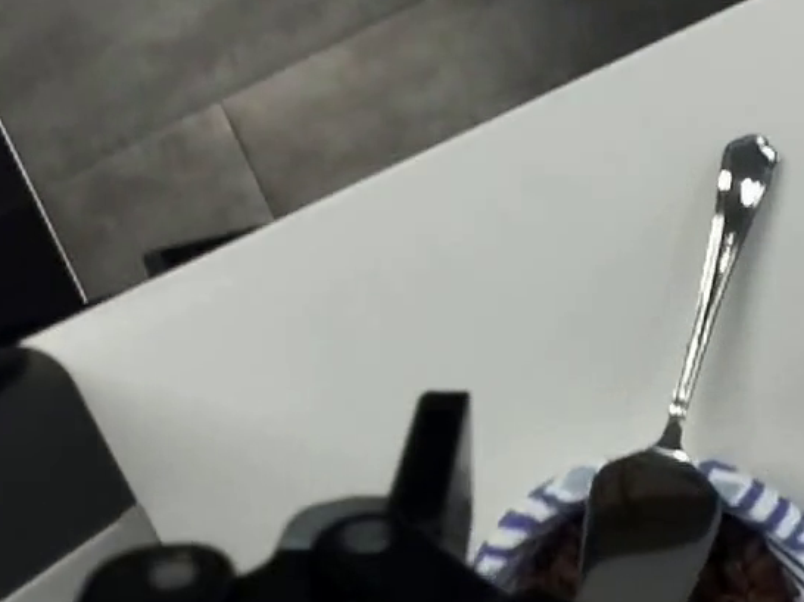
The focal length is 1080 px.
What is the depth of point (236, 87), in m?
1.348
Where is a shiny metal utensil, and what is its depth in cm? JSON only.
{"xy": [653, 512], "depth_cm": 41.2}
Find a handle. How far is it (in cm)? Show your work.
Pixel: (751, 159)
Edge pixels: (659, 447), (757, 136)
Size in the image = √((757 - 659)² + (447 - 136)²) = 326 px
Physical size ≈ 12.4 cm
Depth = focal length · physical size / size in the image = 1080 · 12.4 / 326 = 41.1 cm
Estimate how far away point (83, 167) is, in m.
1.394
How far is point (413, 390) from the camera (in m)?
0.430
